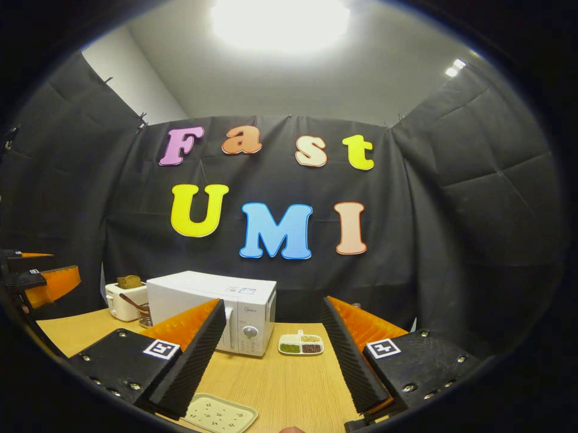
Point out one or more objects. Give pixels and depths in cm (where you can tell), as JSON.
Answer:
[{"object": "white microwave", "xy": [209, 290], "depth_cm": 49.0}, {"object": "pale green speckled tray", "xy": [220, 415]}, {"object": "white toaster", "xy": [118, 310]}]

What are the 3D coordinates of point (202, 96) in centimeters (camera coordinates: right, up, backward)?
(-116.8, 194.3, -203.5)

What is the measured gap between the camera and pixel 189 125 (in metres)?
1.08

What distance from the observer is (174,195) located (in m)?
0.94

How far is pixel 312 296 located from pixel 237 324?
0.51m

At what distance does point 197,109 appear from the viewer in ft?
7.50

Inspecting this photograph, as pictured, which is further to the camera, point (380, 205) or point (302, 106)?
point (302, 106)

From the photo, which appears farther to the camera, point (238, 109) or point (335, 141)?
point (238, 109)

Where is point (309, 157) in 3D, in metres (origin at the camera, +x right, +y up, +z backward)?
(0.122, 0.383, -1.054)

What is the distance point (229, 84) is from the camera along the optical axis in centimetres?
188.3

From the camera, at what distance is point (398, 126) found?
100.7 cm

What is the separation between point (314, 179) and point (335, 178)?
11.6cm

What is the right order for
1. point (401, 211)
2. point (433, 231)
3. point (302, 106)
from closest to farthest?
point (433, 231) → point (401, 211) → point (302, 106)

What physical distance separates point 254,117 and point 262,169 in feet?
1.57

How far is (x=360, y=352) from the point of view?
0.07 meters

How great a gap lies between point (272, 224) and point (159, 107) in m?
2.45

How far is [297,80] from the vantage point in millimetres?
1826

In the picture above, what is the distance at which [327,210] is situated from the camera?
3.190ft
